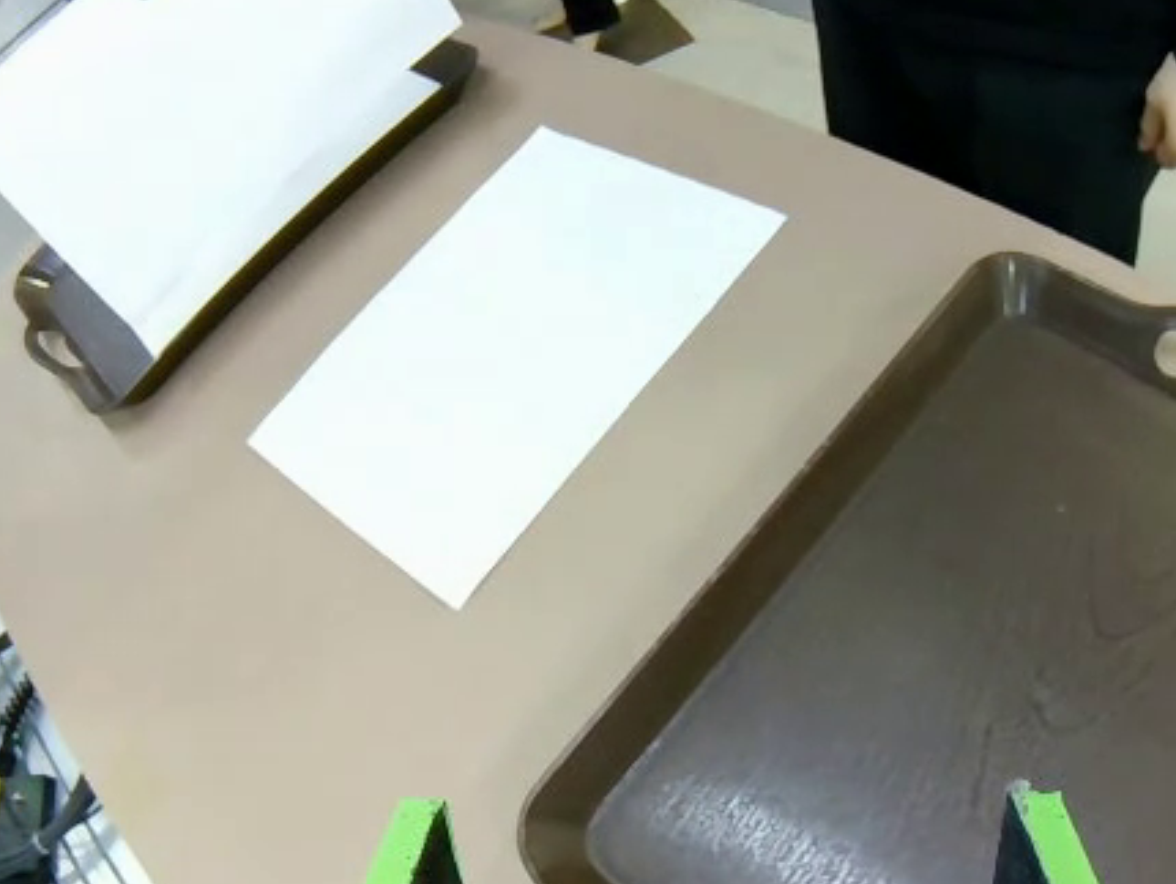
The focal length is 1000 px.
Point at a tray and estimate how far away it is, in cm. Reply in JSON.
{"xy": [1054, 570], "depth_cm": 42.5}
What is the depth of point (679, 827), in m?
0.434
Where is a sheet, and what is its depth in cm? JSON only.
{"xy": [488, 368], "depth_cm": 60.2}
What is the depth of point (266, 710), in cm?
54.9
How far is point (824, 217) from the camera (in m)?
0.563
